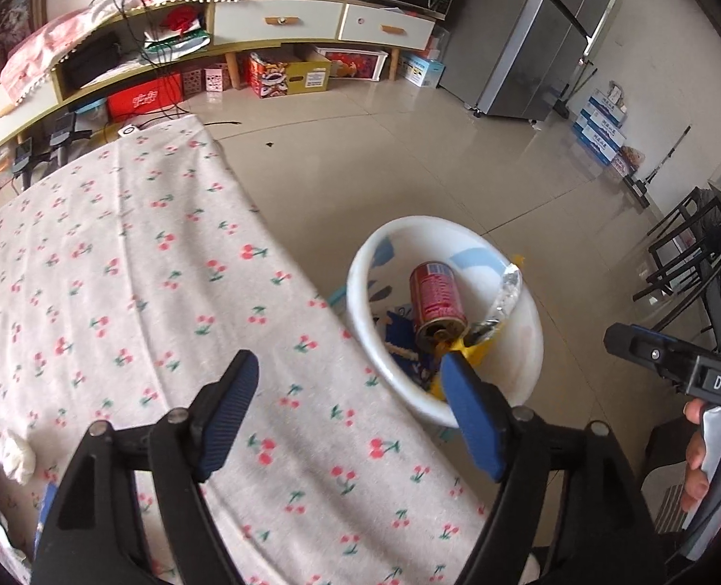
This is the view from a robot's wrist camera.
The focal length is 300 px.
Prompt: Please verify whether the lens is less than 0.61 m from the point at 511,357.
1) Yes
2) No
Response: 1

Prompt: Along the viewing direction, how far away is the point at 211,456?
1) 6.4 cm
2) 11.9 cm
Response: 1

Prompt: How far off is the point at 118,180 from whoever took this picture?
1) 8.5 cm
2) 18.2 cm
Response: 2

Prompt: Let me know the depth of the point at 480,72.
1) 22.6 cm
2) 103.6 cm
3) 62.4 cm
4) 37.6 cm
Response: 2

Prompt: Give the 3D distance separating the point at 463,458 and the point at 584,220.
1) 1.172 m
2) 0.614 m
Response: 1

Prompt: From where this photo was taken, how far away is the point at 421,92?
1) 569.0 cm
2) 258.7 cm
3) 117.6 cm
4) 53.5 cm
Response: 3

